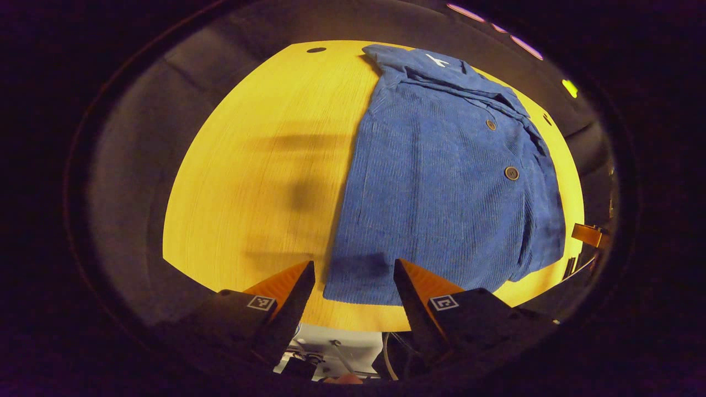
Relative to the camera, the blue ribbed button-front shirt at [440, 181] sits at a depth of 7.0 inches.
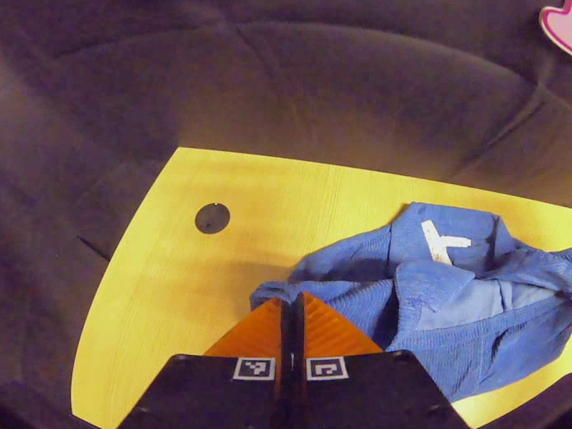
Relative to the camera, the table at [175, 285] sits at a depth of 14.3 inches.
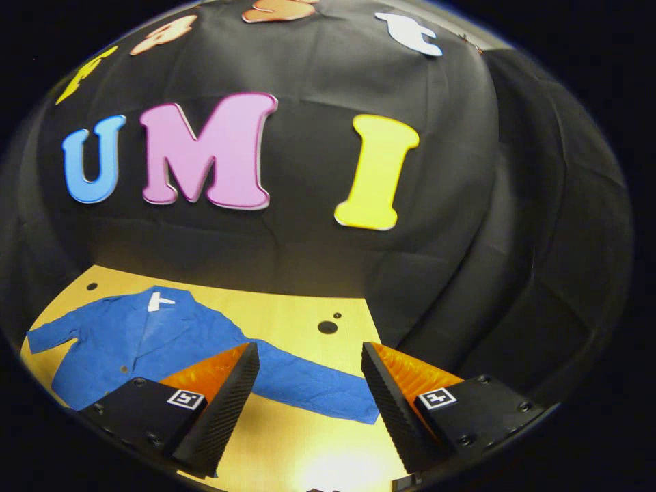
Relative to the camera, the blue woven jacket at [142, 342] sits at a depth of 13.0 inches.
